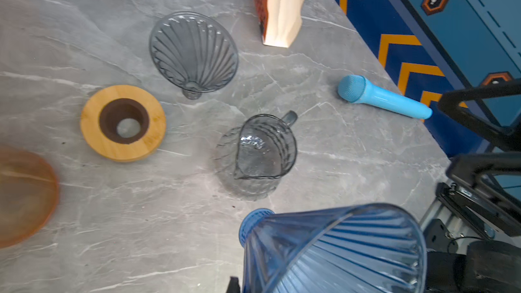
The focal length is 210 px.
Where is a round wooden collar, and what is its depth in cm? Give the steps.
Location: (118, 103)
Endpoints: (111, 159), (135, 86)
Size in the image = sqrt((135 - 111)^2 + (159 - 86)^2) = 77 px
True size ≈ 9.9 cm
Distance from the camera = focal length * true size / size in the image = 210 * 9.9 / 77 = 27.0 cm
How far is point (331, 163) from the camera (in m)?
0.397
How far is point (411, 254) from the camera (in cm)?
10.6
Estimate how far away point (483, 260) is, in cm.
29.4
